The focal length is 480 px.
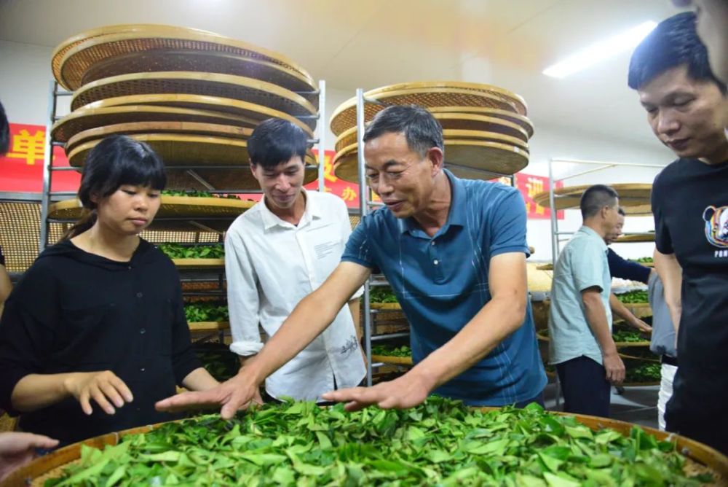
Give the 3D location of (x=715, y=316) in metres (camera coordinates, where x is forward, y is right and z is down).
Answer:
(1.16, 0.85, 0.18)

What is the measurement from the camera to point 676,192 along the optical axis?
1298mm

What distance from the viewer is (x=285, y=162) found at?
162 centimetres

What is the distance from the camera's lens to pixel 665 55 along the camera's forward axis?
1.03 meters

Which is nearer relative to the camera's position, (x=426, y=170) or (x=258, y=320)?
(x=426, y=170)

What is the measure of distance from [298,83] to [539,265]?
14.5ft

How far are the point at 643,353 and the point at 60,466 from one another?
453cm

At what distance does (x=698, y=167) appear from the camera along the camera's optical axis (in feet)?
4.07

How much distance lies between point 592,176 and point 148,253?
9.11 meters

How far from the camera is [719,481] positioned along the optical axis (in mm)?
765

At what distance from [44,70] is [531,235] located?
6815mm

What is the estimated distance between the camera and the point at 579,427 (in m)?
1.01

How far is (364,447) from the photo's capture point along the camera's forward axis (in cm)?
91

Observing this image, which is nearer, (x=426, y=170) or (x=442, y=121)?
(x=426, y=170)

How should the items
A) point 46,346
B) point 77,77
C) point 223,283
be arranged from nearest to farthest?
point 46,346, point 77,77, point 223,283

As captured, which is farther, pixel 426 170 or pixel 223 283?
pixel 223 283

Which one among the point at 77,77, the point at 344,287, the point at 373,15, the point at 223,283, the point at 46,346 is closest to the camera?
the point at 46,346

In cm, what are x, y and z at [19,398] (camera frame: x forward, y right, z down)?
(110, -79, 35)

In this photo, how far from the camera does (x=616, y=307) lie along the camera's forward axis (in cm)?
378

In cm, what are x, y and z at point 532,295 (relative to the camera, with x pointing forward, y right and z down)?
(343, 120, 37)

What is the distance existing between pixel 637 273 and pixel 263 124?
3.21 meters

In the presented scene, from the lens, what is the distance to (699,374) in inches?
47.4

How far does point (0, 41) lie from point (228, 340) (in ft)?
12.6
